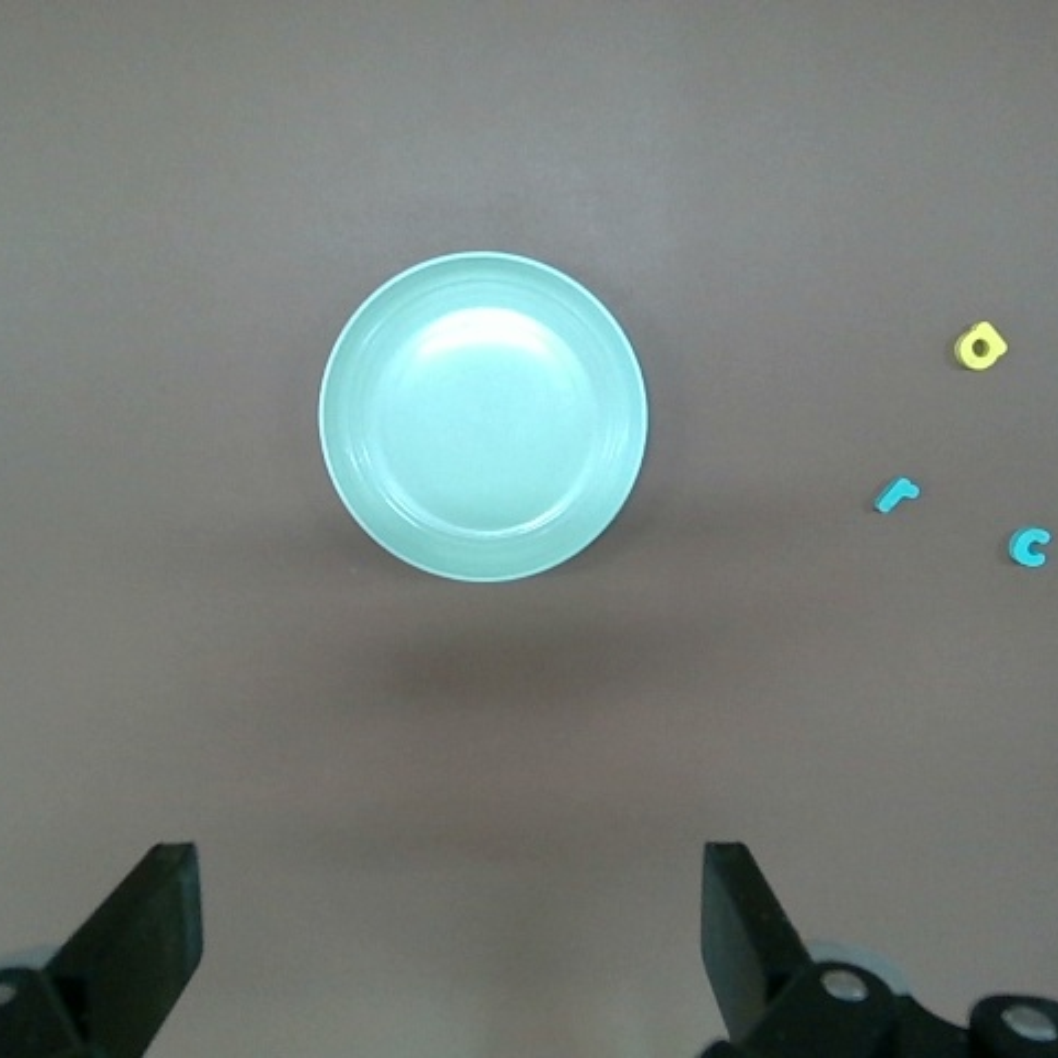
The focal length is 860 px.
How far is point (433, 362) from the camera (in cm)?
52.7
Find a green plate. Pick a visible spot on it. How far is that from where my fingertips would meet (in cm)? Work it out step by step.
Where the fingertips would meet: pixel (453, 861), depth ≈ 16.4 cm
Green plate: pixel (483, 397), depth ≈ 53.2 cm
Forward = object depth − fingertip depth = 53.2 − 16.4 = 36.8 cm
Right of the fingertips ≈ -0.4 cm
Down from the fingertips ≈ -15.0 cm
Distance = √(forward² + right² + down²) = √(36.8² + (-0.4)² + (-15.0)²) = 39.7 cm
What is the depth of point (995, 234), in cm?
51.2
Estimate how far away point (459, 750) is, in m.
0.584
